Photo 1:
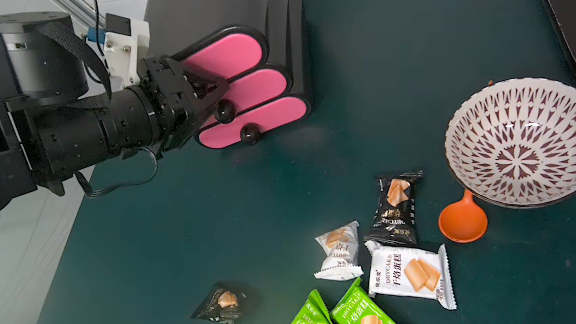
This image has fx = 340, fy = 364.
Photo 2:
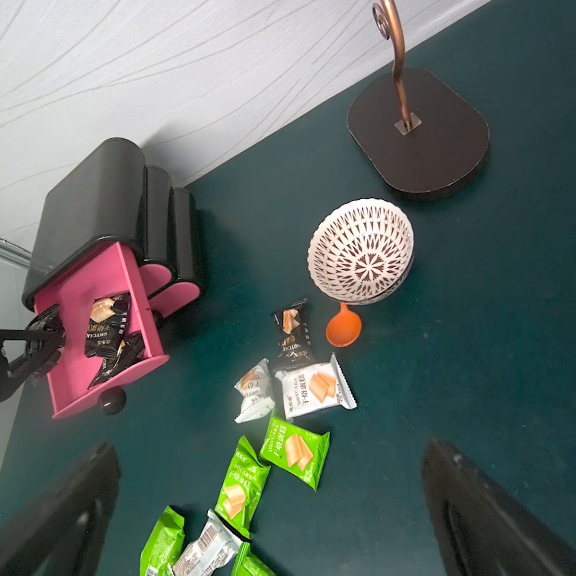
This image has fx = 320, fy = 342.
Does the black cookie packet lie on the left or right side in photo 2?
left
